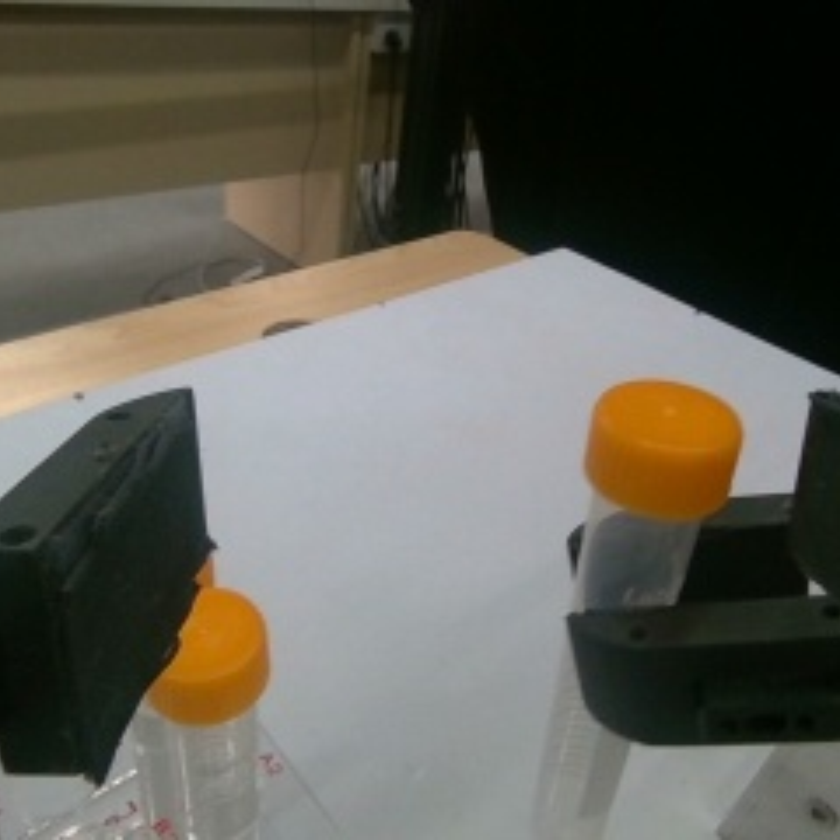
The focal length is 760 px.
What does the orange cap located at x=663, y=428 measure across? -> About 19 mm
